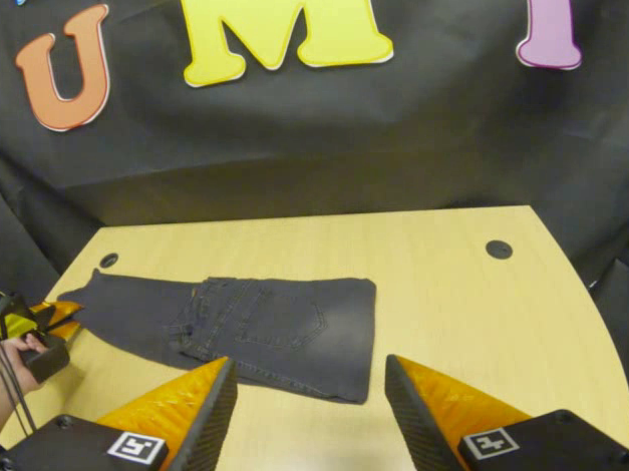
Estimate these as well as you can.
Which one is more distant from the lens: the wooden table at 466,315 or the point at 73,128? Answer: The point at 73,128
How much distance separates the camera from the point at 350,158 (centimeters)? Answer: Around 59.5 centimeters
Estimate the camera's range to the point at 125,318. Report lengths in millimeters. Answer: Around 515 millimeters
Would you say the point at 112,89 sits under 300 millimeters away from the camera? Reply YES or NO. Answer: NO
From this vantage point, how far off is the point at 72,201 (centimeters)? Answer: Around 71.3 centimeters
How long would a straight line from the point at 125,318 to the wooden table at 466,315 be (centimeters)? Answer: Around 59.5 centimeters
